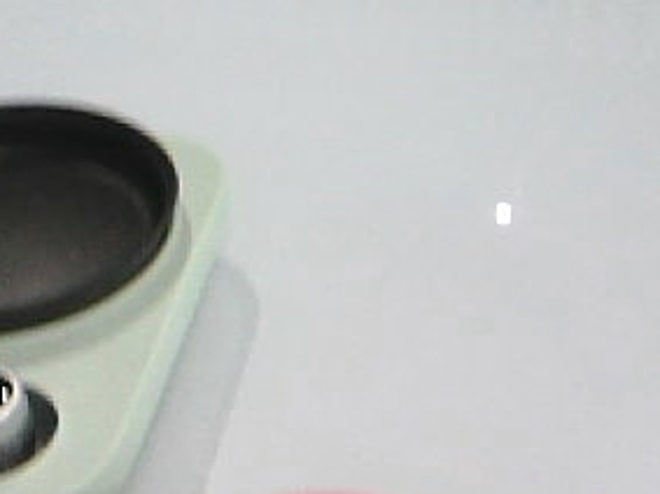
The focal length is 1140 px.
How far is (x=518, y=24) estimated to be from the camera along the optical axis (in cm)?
81.8

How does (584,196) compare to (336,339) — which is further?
(584,196)

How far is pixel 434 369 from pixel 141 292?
0.144 m

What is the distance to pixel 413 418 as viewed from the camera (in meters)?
0.510

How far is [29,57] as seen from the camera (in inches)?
30.87

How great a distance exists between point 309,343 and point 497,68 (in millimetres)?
297

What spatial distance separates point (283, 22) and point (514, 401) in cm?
40.2

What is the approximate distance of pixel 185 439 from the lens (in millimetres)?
501

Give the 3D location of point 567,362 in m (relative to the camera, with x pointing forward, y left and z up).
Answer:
(0.537, -0.113, -0.055)

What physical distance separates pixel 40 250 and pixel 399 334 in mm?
174

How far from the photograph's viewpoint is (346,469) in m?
0.487

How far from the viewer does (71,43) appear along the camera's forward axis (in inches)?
31.59

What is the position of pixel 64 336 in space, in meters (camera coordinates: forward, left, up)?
(0.468, 0.109, -0.037)

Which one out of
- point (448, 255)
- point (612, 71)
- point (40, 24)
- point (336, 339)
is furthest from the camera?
point (40, 24)

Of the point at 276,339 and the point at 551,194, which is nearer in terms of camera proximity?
the point at 276,339

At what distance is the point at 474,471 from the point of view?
484 millimetres

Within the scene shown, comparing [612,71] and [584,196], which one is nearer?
[584,196]

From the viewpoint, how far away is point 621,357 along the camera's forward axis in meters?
0.539

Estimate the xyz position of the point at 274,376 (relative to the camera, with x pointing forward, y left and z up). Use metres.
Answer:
(0.533, 0.026, -0.061)

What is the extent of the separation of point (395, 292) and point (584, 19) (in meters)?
0.337

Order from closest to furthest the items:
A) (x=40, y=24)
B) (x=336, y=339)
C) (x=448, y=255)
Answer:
(x=336, y=339) < (x=448, y=255) < (x=40, y=24)

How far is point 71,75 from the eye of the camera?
0.765 metres

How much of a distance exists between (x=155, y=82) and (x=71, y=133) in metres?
0.182
